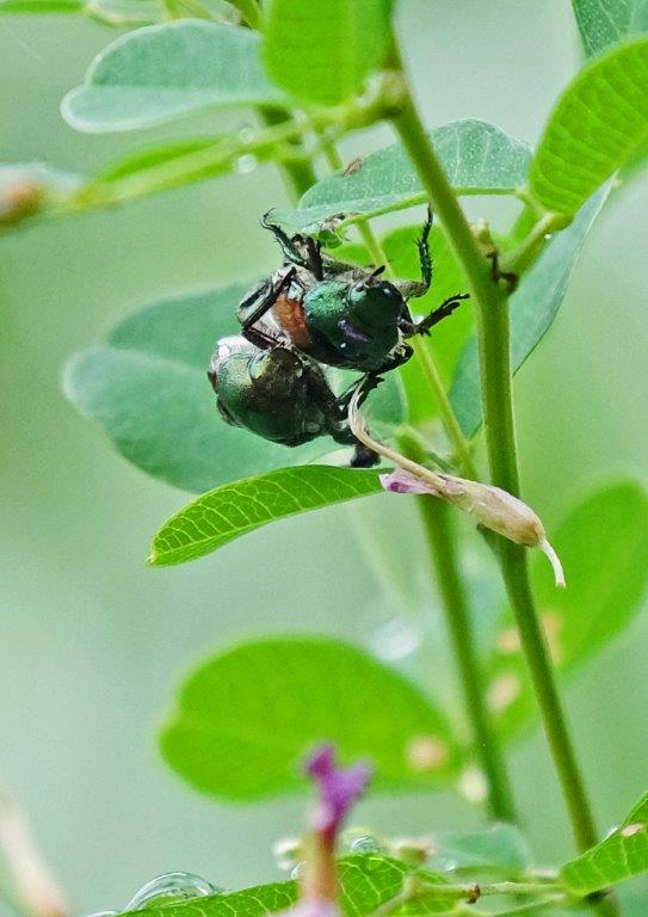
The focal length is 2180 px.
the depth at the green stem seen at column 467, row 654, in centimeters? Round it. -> ~14cm.
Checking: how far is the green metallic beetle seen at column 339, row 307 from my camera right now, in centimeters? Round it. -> ~12cm.
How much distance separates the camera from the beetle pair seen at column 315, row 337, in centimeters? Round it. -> ~12cm.
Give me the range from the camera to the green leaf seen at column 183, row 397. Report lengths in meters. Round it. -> ~0.14m.
